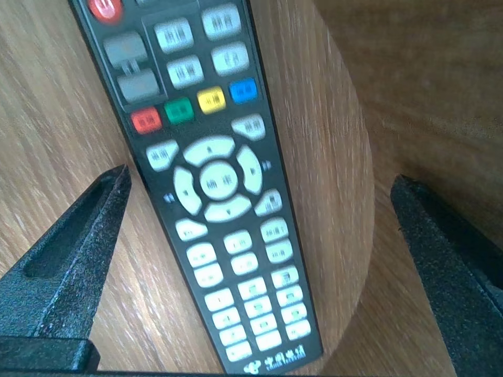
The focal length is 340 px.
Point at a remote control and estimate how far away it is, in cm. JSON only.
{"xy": [173, 47], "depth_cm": 10.4}
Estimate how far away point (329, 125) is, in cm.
14.3
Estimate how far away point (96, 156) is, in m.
0.128
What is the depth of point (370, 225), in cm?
17.2
